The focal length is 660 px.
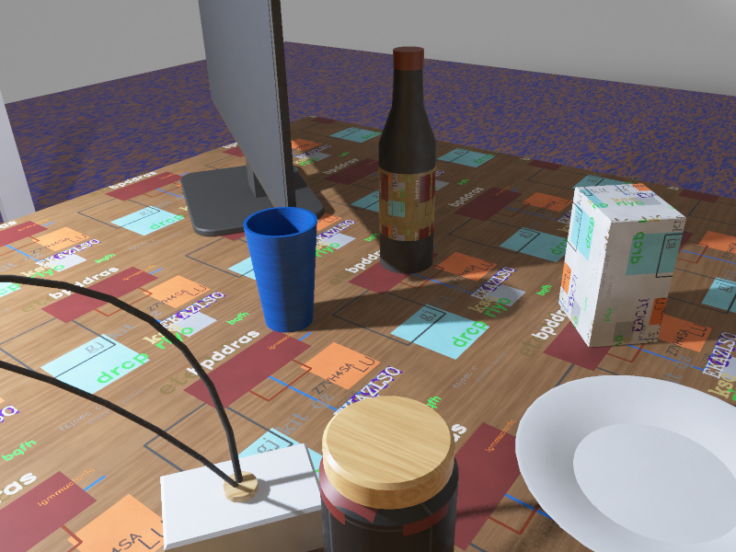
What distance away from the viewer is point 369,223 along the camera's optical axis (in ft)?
2.75

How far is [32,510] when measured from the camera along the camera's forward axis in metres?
0.44

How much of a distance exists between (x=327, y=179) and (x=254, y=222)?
1.251 ft

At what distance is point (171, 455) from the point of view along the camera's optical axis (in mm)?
484

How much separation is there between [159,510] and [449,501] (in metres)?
0.24

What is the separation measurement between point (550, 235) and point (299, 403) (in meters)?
0.41

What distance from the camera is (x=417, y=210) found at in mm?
684

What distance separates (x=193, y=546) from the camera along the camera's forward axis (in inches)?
14.82

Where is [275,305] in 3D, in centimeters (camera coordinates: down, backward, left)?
(2.8, -60.6, 8.5)

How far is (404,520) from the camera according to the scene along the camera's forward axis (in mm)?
274

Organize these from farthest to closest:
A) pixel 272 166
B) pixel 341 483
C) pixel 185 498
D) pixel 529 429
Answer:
pixel 272 166 > pixel 529 429 > pixel 185 498 > pixel 341 483

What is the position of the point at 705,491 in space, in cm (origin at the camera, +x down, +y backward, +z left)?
(14.5, -44.0, -22.6)

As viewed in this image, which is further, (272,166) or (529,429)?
(272,166)

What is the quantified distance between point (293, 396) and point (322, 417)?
0.04m

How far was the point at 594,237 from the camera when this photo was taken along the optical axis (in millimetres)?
564

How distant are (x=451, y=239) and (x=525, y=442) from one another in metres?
0.36

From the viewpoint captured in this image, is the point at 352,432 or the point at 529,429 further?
the point at 529,429

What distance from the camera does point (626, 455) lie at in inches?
18.51

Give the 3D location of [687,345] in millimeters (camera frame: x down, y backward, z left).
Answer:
(63, -593, -289)

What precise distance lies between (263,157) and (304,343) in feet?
0.73

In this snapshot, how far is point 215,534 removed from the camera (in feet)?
1.24

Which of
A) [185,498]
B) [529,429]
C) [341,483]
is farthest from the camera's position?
[529,429]
